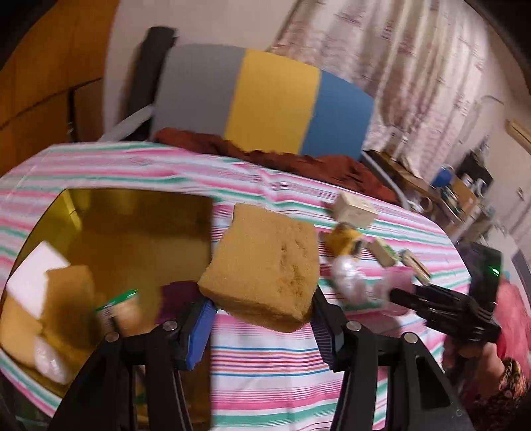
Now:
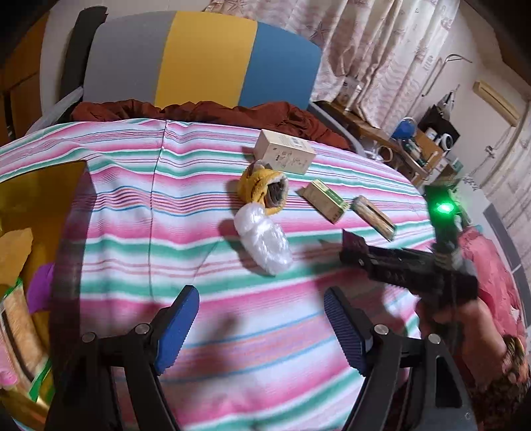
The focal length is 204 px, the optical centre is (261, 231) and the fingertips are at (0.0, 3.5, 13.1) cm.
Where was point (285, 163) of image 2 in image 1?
[355, 220]
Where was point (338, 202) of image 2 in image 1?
[392, 254]
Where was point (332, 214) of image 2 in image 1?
[387, 263]
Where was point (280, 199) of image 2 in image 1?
[357, 252]
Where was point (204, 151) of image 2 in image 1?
[295, 203]
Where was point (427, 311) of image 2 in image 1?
[455, 347]
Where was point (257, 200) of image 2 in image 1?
[346, 252]
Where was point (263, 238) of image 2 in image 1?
[351, 280]
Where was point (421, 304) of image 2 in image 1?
[450, 341]
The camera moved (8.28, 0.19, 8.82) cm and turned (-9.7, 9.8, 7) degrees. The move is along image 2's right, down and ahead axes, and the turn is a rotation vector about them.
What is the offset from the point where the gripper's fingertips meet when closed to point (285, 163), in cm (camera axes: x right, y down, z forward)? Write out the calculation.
In image 1: (355, 220)
Lens distortion: too large to triangulate
Depth ≈ 33.9 cm
Right of the camera ≈ 4.2 cm
Down from the camera ≈ -11.7 cm
Offset = (right, down, depth) − fingertips = (4.2, -11.7, 33.9) − (0.0, 3.5, 13.1) = (4.2, -15.2, 20.8) cm
Between the fingers? no
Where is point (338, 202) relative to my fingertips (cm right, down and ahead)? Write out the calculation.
In image 1: (392, 254)
Lens distortion: too large to triangulate
Depth ≈ 29.7 cm
Right of the camera ≈ 12.0 cm
Down from the camera ≈ -4.5 cm
Offset = (right, down, depth) − fingertips = (12.0, -4.5, 29.7) − (0.0, 3.5, 13.1) = (12.0, -8.0, 16.6) cm
Between the fingers? no
